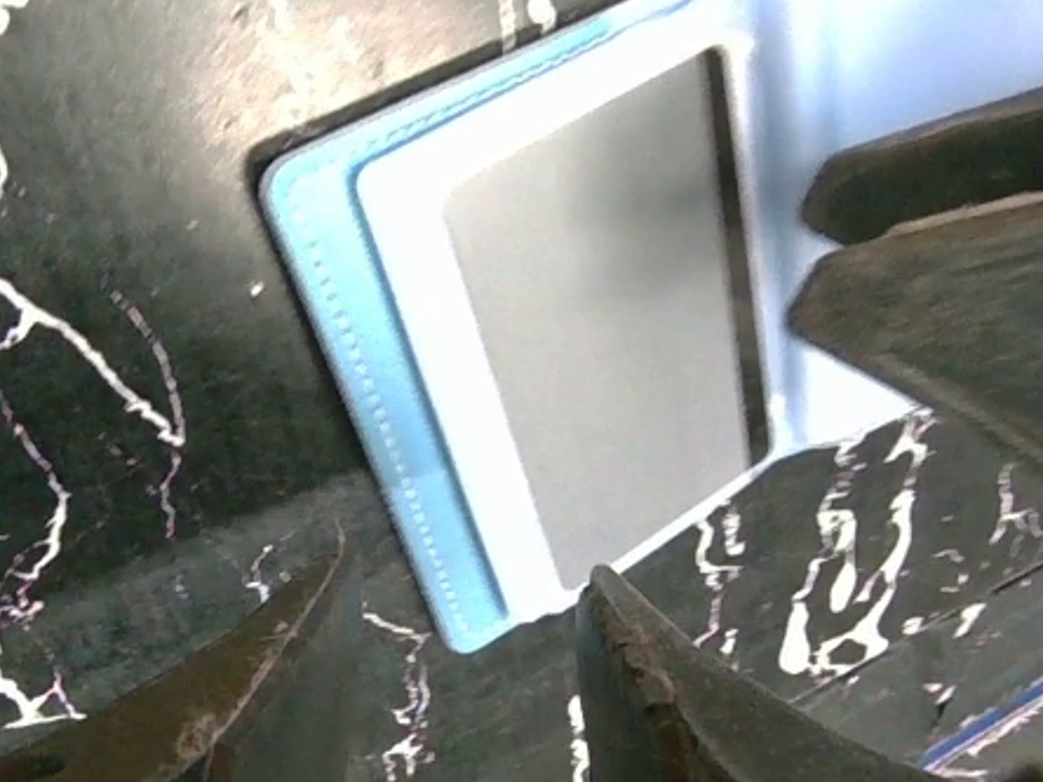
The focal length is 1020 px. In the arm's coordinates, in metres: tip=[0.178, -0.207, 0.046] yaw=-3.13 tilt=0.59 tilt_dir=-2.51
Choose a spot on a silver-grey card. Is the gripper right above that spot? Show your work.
Silver-grey card: at (604, 327)
Spot straight below the gripper: (383, 479)
Offset right in the picture ≈ 0.038 m
Offset up in the picture ≈ 0.023 m
Picture right, in the arm's axes = (cos(yaw), sin(yaw)) = (cos(-3.13), sin(-3.13)) = (-1.000, -0.012)
Picture up, in the arm's axes = (-sin(yaw), cos(yaw)) = (0.012, -1.000)
Move = offset right · picture right + offset up · picture up = 0.038 · (-1.000, -0.012) + 0.023 · (0.012, -1.000) = (-0.038, -0.023) m
Goal = tip + move = (0.178, -0.207) + (-0.038, -0.023) = (0.140, -0.230) m
Distance to move = √((-0.038)² + (-0.023)²) = 0.044 m
Lined up (within 0.02 m)? 0.044 ≥ 0.02, so no
